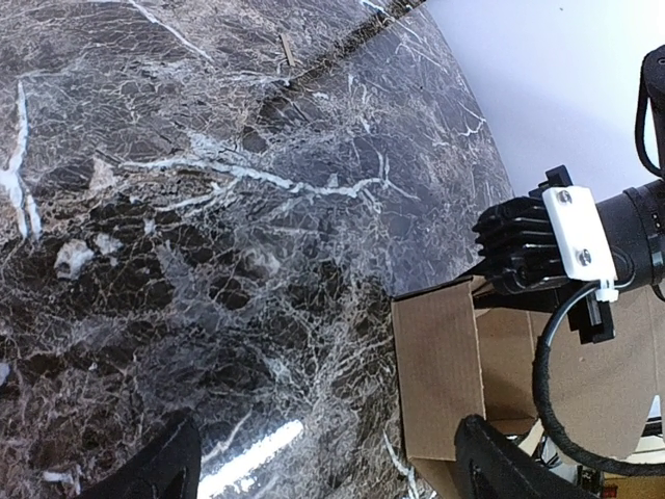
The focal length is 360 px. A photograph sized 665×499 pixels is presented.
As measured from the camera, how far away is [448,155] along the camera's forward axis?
0.368 metres

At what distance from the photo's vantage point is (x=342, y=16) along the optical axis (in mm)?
297

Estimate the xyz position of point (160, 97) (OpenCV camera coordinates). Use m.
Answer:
(-0.080, -0.075, 0.151)

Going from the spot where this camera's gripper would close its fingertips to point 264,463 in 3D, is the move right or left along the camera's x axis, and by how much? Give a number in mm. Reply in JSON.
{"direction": "left", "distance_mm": 30}

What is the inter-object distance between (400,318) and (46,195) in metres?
0.207

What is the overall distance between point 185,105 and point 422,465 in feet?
0.859

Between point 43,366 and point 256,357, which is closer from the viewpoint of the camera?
point 43,366

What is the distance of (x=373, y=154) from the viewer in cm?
26.2

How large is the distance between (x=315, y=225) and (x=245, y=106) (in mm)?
79

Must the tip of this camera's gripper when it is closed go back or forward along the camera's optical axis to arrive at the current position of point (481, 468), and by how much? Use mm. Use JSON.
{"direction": "back", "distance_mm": 18}

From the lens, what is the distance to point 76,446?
93 mm

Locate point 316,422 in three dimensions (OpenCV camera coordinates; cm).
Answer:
(-0.4, 8.7, 16.8)

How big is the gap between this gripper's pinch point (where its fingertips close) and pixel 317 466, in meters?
0.089

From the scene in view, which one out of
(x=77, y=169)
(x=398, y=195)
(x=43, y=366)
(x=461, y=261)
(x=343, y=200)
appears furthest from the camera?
(x=461, y=261)

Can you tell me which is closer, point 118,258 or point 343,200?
point 118,258

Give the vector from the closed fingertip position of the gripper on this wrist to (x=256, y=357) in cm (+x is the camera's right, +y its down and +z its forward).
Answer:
(-3.3, -0.6, 6.3)

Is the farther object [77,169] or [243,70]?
[243,70]

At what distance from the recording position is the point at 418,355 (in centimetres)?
21.2

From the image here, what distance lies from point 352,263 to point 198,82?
13.7cm

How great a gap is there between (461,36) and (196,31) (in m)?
0.600

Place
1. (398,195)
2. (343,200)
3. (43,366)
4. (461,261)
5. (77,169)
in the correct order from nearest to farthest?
(43,366) < (77,169) < (343,200) < (398,195) < (461,261)

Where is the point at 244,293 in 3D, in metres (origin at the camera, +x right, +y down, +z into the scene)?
(-0.036, 0.019, 0.160)

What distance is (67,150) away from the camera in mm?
115

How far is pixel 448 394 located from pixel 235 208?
6.28 inches

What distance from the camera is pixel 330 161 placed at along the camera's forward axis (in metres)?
0.225

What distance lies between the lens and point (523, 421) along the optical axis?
24.3 centimetres

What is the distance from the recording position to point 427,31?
477 mm
